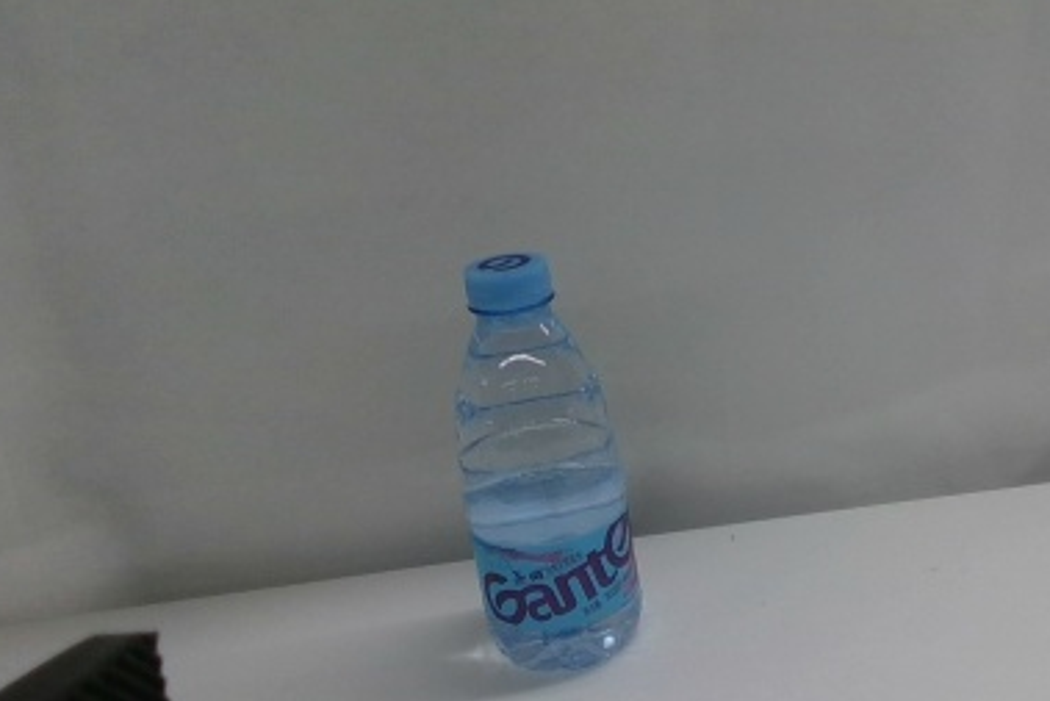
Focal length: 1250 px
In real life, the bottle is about 166 mm long.
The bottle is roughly 62 mm across.
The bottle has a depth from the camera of 482 mm.
